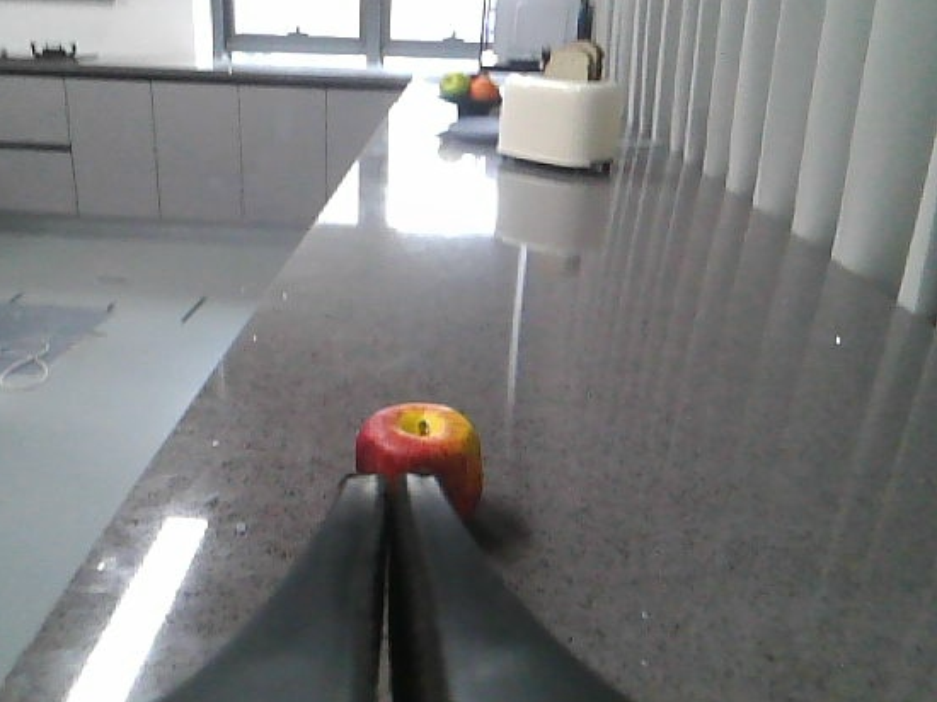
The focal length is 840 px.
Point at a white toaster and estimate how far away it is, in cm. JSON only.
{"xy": [557, 121], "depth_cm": 159.1}
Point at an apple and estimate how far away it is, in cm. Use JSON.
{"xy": [414, 437], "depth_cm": 46.0}
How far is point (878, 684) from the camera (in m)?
0.378
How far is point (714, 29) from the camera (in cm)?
168.3
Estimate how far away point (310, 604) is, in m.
0.085
